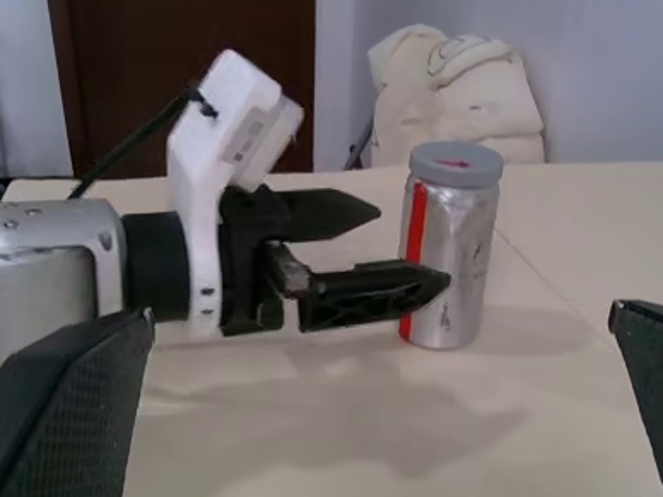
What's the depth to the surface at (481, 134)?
~102.6cm

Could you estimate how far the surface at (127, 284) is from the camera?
~27.4cm

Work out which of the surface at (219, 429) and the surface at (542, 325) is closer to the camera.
the surface at (219, 429)

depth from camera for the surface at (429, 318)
~38.4cm

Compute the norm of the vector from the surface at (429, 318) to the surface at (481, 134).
~69.8cm

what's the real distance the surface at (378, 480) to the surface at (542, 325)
~17.5cm

